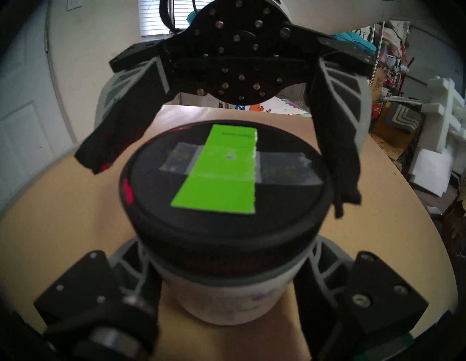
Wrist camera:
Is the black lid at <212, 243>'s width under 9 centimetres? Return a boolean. True
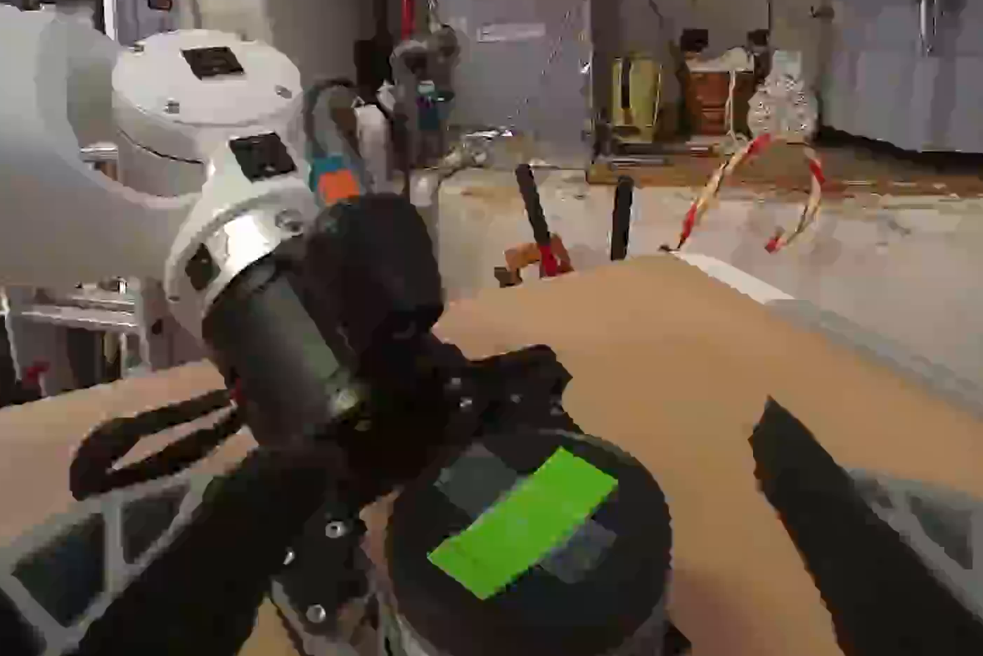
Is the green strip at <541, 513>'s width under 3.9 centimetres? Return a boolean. True
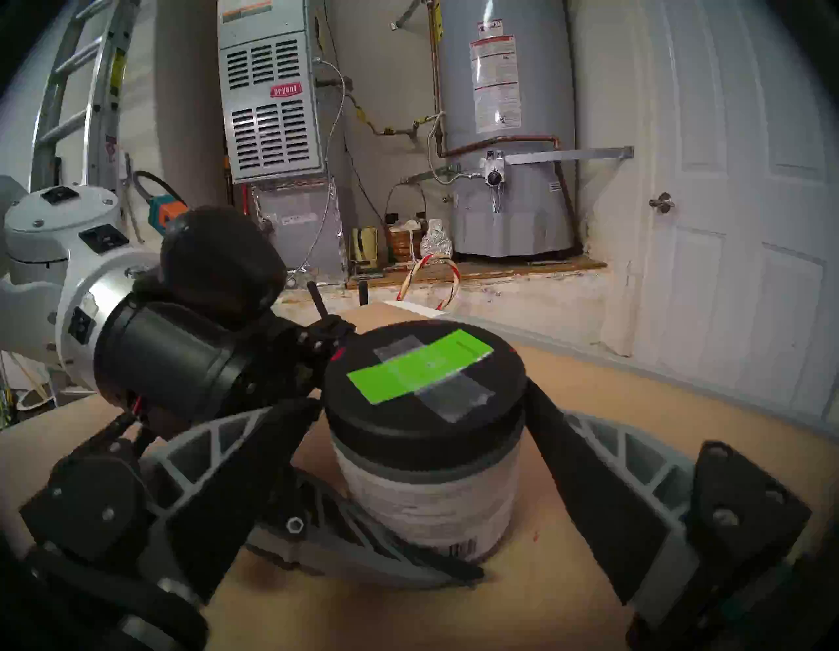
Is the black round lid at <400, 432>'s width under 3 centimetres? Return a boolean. False
